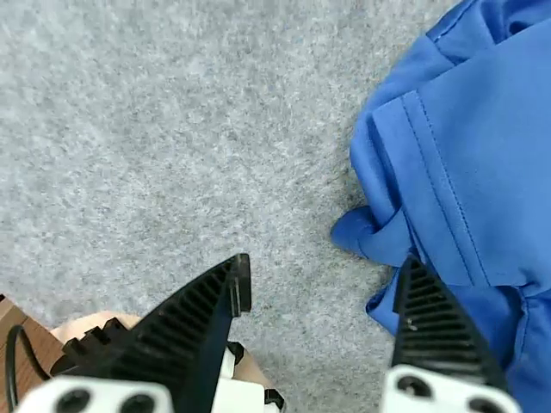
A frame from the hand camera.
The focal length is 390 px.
Q1. Which is closest to the camera between the surface at 435,398 and the surface at 144,217?
A1. surface at 435,398

Q2. Which of the two, the surface at 238,143 or the surface at 403,362, is further from the camera?
A2. surface at 238,143

Q3. For this image, determine the depth of the surface at 343,393. Answer in centimeters. No need to be exact.
A3. 25

Q4. I want to know how far the surface at 240,170 is from the camera. Answer in centimeters. No need to be exact.
A4. 18

Q5. What distance separates the surface at 374,44 from the camera (centimeters)? No need to be exact.
A5. 16

Q6. Between the surface at 343,393 and the surface at 435,398, how far is it (centimeters)? No need to be exact.
A6. 20

